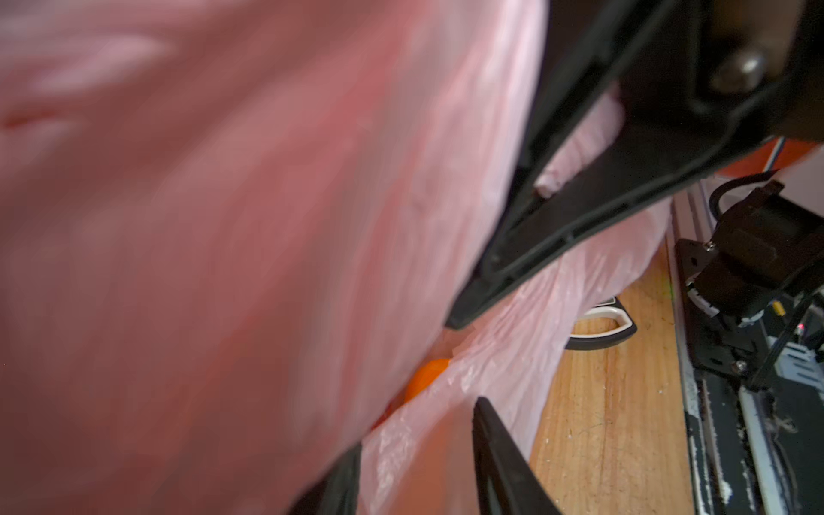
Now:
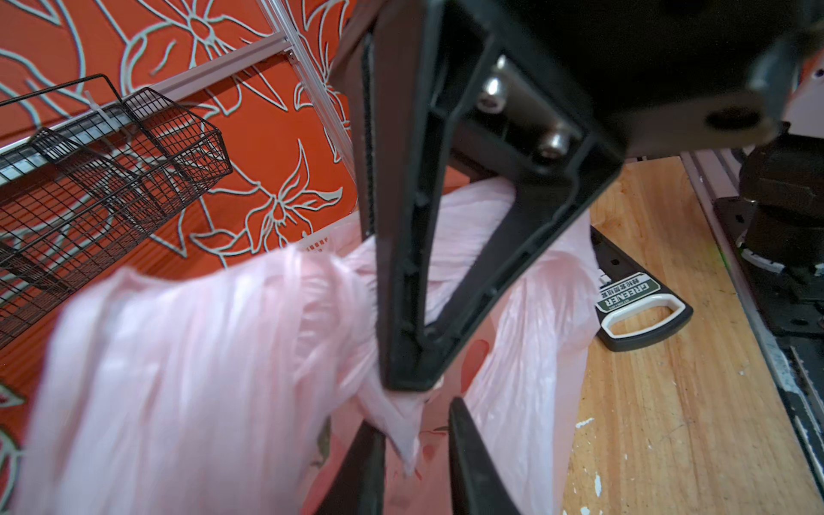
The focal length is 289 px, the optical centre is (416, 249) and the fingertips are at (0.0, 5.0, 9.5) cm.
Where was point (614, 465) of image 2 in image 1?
[536, 445]
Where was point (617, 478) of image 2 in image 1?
[535, 457]
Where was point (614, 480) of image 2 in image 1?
[533, 458]
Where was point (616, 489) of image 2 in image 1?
[533, 466]
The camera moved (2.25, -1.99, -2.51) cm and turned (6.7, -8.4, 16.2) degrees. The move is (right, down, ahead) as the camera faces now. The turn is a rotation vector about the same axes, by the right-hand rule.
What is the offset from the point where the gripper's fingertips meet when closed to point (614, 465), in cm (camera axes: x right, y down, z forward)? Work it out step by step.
Same point in image 1: (536, 445)
Lens distortion: small, but non-square pixels can throw off triangulation
Estimated depth ≈ 25.5 cm
Right of the camera ≈ 17.4 cm
Down from the camera ≈ 17.9 cm
Offset = (right, down, depth) - fingertips = (17.4, 17.9, 25.5) - (0.0, 5.0, 9.5) = (17.4, 12.9, 16.0) cm
Between the fingers? no
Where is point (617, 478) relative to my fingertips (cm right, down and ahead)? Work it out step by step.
Same point in image 1: (535, 457)
Lens distortion: small, but non-square pixels can throw off triangulation
Estimated depth ≈ 24.9 cm
Right of the camera ≈ 17.3 cm
Down from the camera ≈ 18.6 cm
Offset = (right, down, depth) - fingertips = (17.3, 18.6, 24.9) - (0.0, 5.0, 9.5) = (17.3, 13.6, 15.4) cm
Between the fingers? no
